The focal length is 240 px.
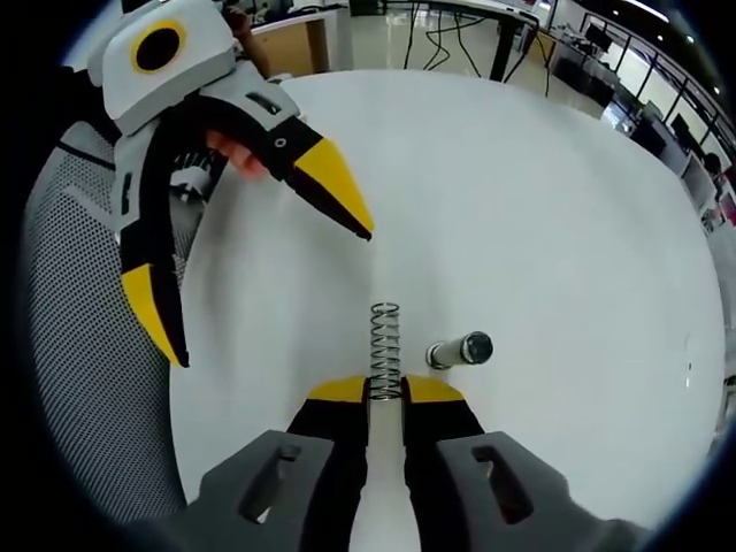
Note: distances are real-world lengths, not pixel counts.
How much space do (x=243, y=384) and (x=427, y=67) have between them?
2283mm

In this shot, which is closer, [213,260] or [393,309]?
[393,309]

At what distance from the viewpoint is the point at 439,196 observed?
169mm

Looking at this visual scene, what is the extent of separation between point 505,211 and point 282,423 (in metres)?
0.21

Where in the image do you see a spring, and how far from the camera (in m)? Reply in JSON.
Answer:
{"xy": [384, 339], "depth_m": 0.127}

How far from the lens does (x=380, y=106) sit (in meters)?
0.23

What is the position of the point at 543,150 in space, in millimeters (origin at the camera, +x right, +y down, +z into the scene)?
(186, -136, 200)

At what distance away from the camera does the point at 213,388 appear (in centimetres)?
11.7

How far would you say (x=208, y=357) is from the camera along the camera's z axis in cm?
12.6

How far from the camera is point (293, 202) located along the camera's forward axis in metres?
0.17

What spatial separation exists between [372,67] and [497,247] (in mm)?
2320

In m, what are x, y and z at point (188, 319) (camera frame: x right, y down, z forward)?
(-0.138, 0.035, 0.136)

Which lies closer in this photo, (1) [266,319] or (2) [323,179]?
(2) [323,179]

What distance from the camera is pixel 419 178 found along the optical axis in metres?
0.18

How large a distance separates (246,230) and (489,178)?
198mm

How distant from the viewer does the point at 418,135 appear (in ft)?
0.66

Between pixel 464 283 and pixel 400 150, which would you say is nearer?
pixel 464 283

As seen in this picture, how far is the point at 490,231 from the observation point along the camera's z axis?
0.16 m
